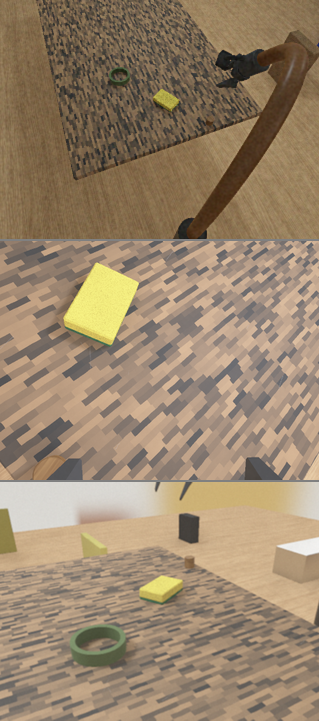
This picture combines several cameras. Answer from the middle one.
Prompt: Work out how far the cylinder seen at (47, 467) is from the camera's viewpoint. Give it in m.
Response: It's 0.23 meters away.

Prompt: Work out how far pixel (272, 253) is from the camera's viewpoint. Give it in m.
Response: It's 0.47 meters away.

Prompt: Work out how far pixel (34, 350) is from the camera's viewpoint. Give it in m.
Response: It's 0.29 meters away.

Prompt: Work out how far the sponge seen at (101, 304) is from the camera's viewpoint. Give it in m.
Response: It's 0.30 meters away.

